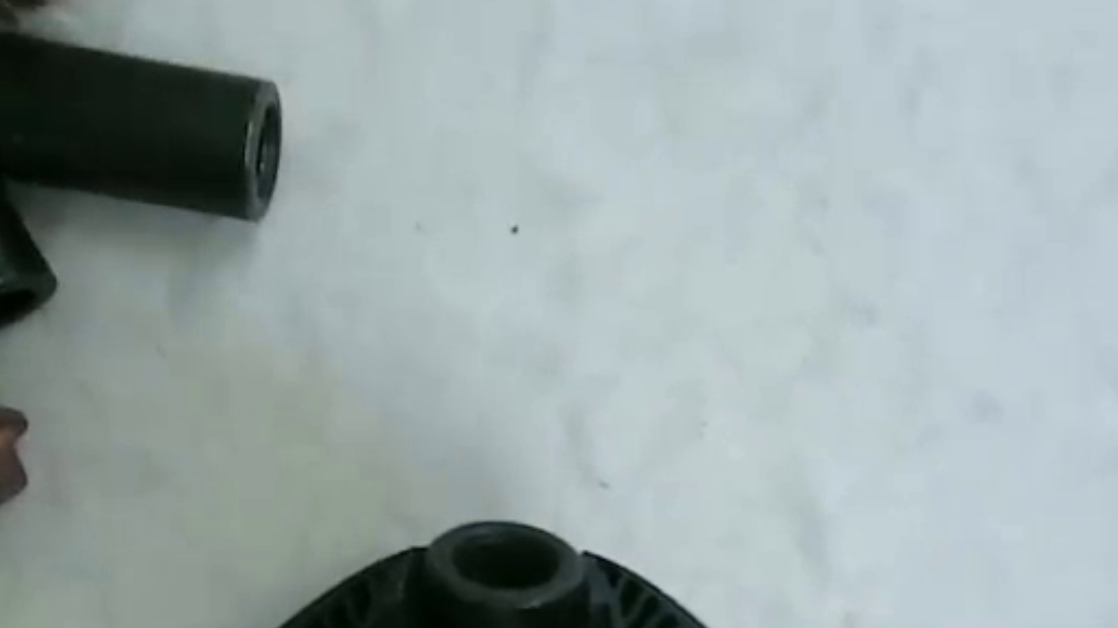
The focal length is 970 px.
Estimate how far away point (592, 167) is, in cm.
14.6
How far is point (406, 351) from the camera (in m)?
0.144
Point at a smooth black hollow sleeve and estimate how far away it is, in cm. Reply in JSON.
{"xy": [79, 120], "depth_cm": 13.0}
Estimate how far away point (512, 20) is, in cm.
14.4
